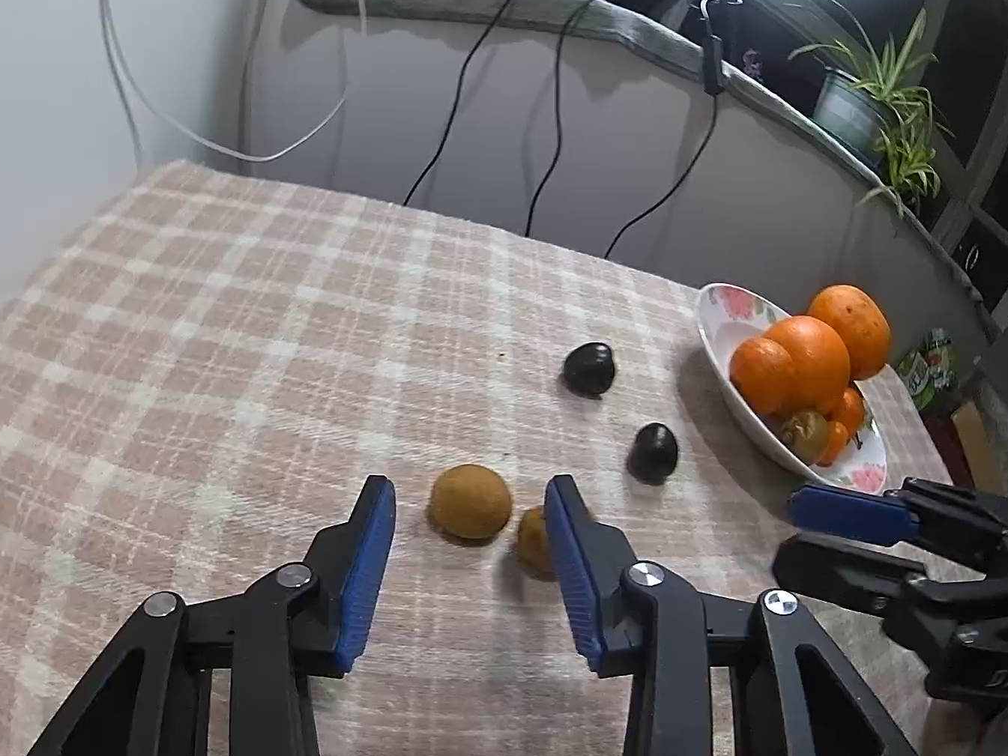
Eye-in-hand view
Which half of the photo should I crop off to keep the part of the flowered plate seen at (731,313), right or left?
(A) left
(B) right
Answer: A
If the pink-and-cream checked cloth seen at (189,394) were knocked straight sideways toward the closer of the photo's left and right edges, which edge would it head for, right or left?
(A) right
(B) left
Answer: B
